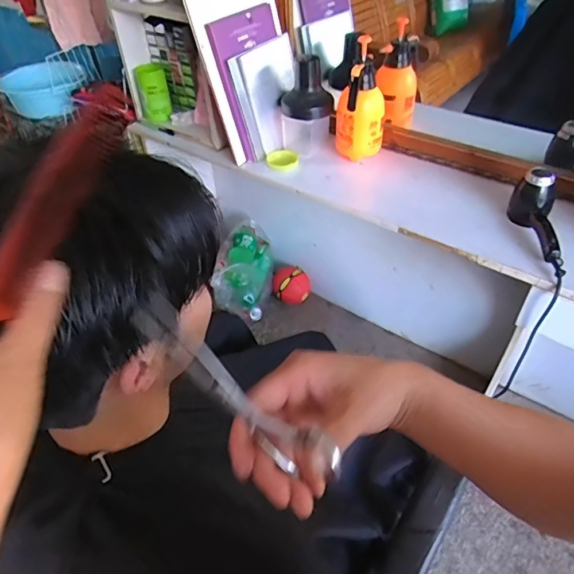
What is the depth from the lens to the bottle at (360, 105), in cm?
123.8
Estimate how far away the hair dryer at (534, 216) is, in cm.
100.2
